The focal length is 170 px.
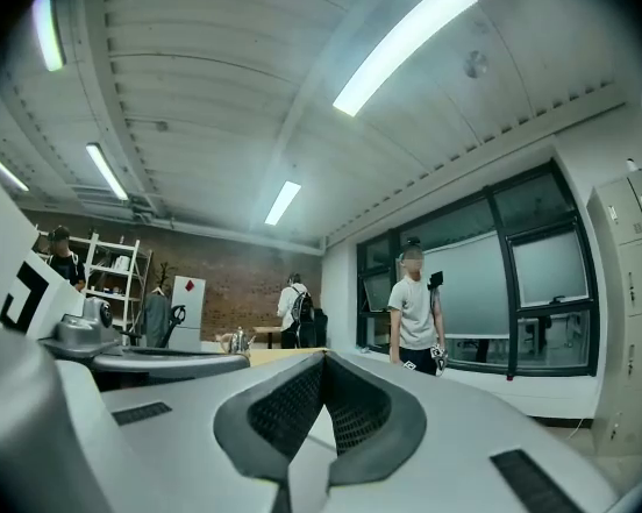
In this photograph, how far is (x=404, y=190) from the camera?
2.352 meters

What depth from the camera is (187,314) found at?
2374 mm

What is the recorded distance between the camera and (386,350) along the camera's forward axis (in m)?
2.574

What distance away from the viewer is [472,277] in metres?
1.679

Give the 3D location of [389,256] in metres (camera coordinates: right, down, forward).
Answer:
(1.154, -0.008, 2.860)

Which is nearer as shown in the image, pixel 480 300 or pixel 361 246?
pixel 480 300

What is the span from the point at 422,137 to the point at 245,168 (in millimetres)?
2109

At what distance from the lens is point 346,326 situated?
310.5cm

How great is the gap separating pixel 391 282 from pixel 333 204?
1598 mm

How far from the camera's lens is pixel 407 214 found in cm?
248.2

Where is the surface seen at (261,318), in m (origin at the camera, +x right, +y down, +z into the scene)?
(-1.246, 1.262, 3.406)

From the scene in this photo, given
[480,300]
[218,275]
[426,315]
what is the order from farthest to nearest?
[218,275]
[480,300]
[426,315]

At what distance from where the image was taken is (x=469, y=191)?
175.9 cm

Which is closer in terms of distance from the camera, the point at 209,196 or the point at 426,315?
the point at 426,315

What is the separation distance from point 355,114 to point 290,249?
307.9cm

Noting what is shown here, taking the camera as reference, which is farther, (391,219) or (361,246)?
(361,246)

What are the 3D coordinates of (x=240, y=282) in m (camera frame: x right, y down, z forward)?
(-1.659, 0.510, 3.405)

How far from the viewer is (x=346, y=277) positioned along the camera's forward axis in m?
3.392

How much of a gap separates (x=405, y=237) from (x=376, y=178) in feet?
3.672

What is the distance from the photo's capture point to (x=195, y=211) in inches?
118.93

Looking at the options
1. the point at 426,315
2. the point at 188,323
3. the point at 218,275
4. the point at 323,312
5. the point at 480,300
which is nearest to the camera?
the point at 426,315

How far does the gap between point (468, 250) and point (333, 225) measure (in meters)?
2.445

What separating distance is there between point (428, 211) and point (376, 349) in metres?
2.437
